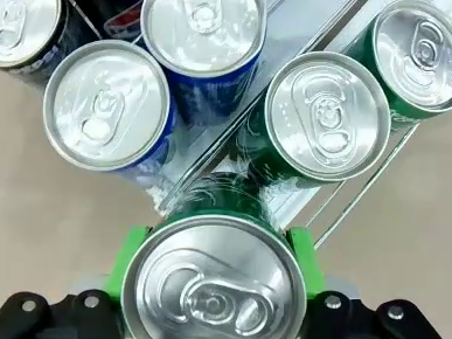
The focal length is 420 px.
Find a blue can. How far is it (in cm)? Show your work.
Pixel: (204, 7)
Edge pixels: (161, 63), (266, 9)
Span in pixels = √((266 − 161)² + (63 − 9)²) = 118 px
Actual span ≈ 4.9 cm
Depth = focal length × actual span / span in pixels = 420 × 4.9 / 118 = 17.4 cm
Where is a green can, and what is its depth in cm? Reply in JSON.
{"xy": [415, 50], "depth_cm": 16.5}
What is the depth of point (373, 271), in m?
0.287
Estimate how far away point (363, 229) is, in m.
0.291
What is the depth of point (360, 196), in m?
0.291
